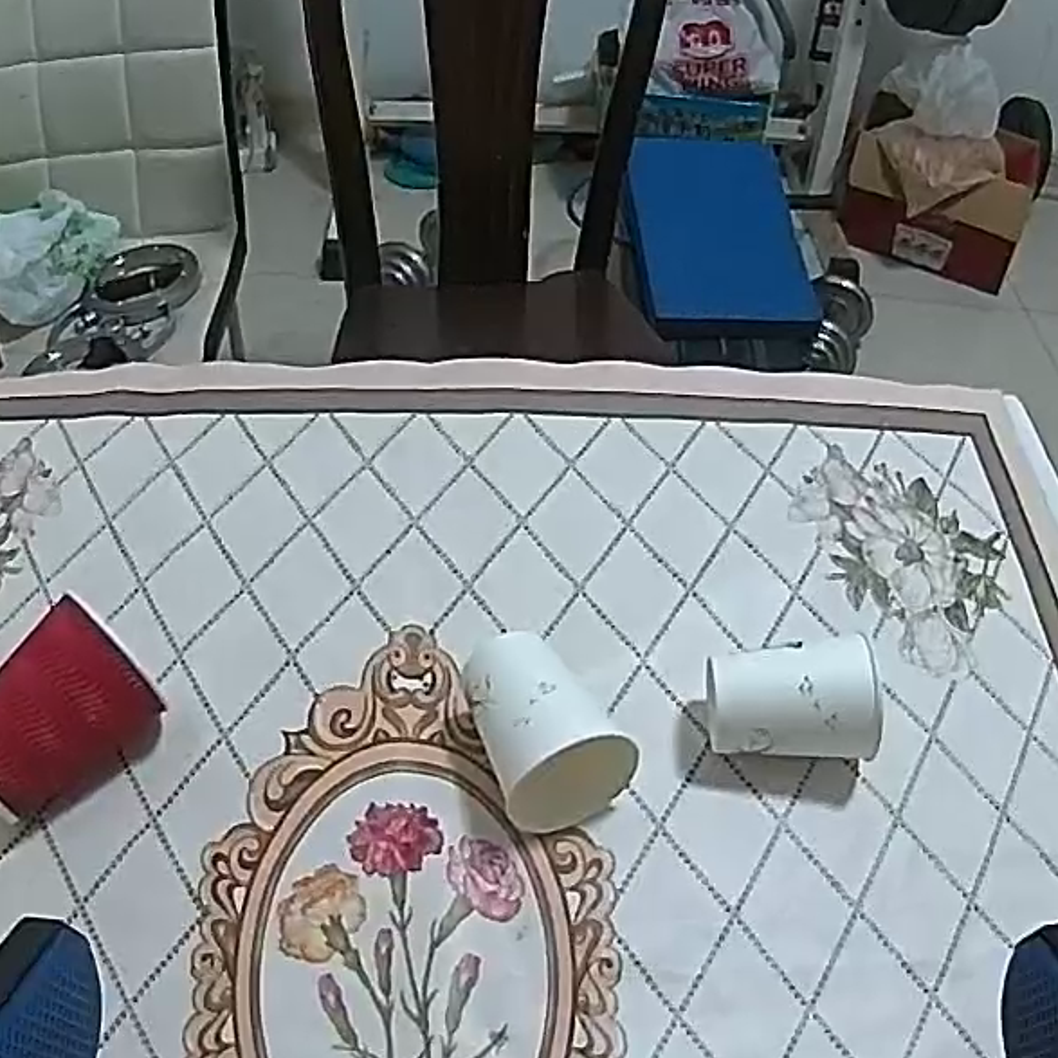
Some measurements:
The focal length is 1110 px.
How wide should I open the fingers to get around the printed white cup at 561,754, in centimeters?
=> 6.2 cm.
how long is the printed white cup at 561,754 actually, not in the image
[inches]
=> 4.2 in.
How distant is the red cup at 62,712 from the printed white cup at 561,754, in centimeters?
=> 26.1 cm.
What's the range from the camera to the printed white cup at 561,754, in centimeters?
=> 54.3 cm.
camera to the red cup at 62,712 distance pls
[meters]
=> 0.541 m.
